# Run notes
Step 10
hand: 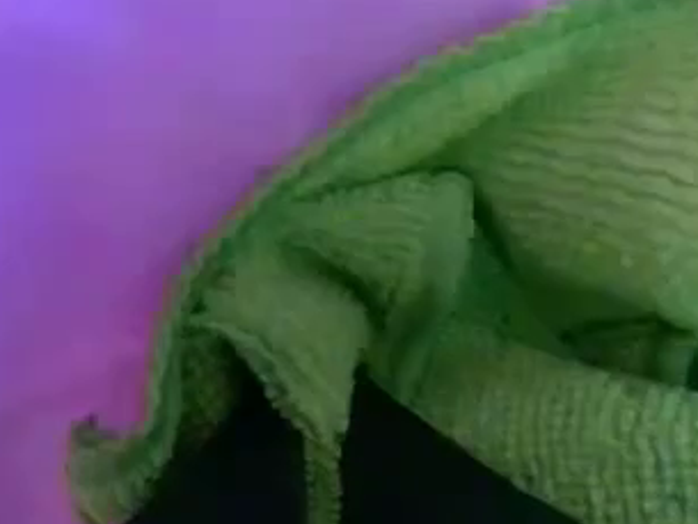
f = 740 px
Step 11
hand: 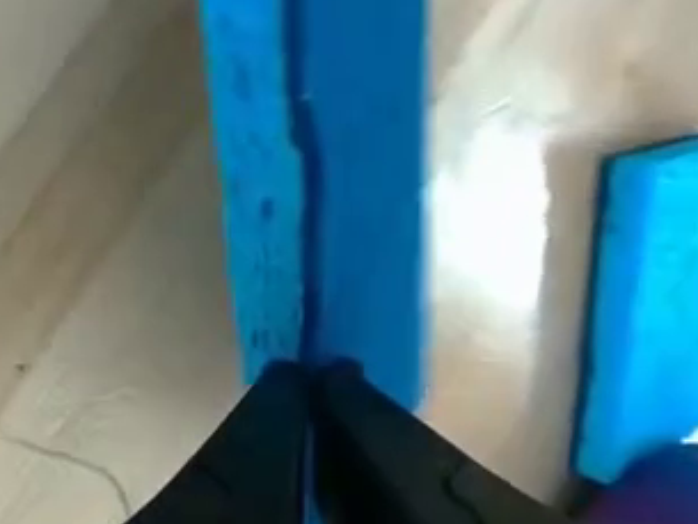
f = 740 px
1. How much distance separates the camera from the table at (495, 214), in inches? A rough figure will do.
8 inches
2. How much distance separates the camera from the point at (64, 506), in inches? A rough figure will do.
5 inches
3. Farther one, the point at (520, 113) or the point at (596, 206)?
the point at (596, 206)
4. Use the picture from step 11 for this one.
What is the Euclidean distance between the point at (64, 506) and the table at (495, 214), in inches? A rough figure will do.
5 inches
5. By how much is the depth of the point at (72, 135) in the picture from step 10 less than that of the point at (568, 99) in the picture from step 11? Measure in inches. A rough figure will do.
3 inches
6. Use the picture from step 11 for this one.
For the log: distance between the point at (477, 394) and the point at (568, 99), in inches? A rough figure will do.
3 inches
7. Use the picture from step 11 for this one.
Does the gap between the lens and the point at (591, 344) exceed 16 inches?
no
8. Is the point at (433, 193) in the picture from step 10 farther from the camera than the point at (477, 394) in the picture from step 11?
no
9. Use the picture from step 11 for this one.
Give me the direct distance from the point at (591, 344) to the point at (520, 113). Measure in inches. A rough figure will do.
3 inches
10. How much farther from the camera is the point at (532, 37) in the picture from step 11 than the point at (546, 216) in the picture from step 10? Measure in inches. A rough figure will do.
3 inches
